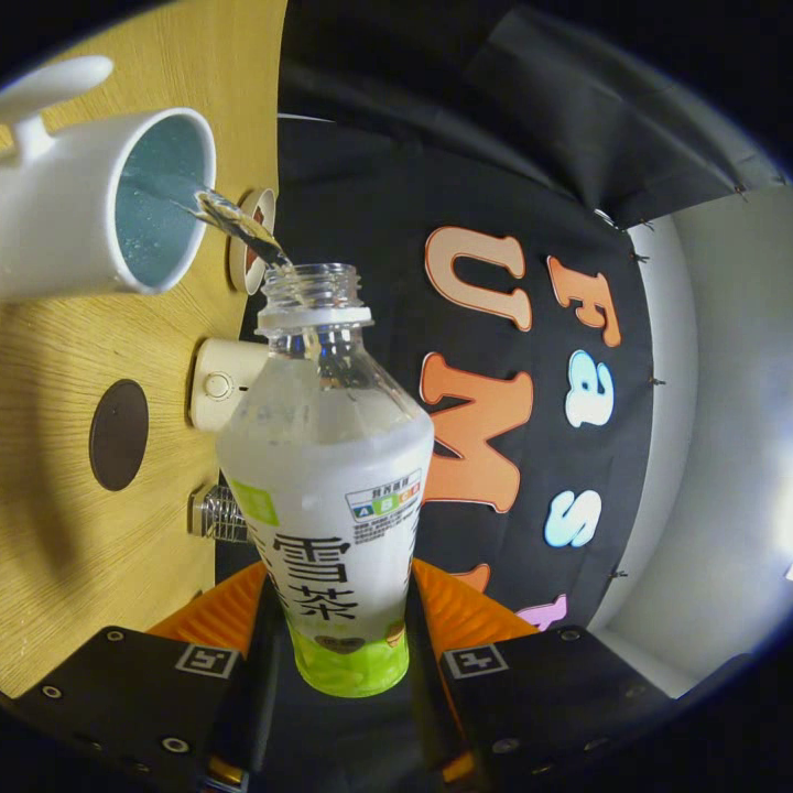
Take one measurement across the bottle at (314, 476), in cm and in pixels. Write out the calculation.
Real size ≈ 5.1 cm
Edge pixels: (221, 466), (423, 489)
Apparent size = √((423 - 221)² + (489 - 466)²) = 203 px
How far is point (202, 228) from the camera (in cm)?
11.5
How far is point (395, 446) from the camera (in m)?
0.08
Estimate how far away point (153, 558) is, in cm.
31.7
